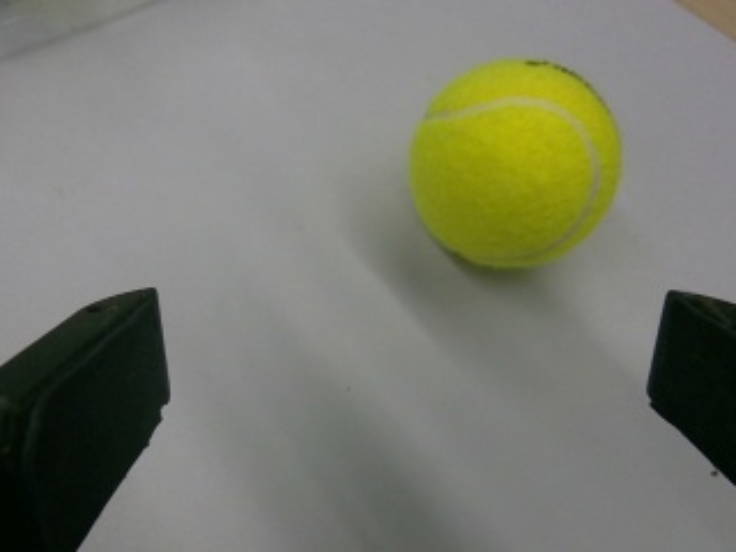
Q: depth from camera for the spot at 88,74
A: 21 cm from the camera.
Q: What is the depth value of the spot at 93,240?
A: It's 18 cm away.
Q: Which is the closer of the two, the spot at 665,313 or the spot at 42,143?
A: Should be the spot at 665,313.
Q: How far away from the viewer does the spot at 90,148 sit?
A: Depth: 19 cm.
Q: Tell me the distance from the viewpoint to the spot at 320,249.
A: Maybe 18 cm.
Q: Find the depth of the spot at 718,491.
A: About 16 cm.
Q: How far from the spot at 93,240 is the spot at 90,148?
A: It's about 4 cm.
